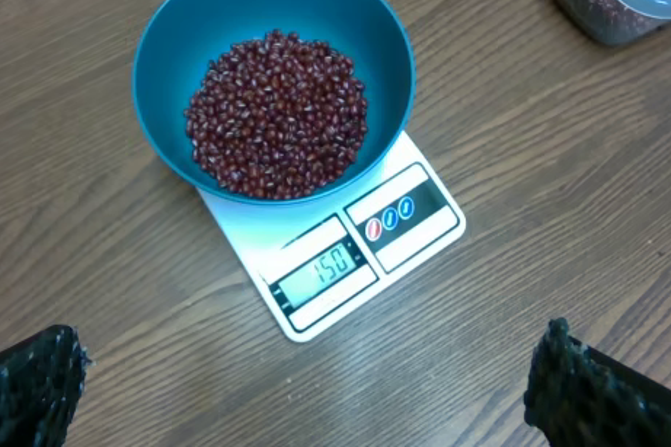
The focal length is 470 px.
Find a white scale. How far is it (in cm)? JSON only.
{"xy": [326, 249], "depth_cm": 33.1}
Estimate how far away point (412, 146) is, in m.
0.35
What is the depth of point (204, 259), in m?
0.35
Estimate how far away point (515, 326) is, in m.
0.33
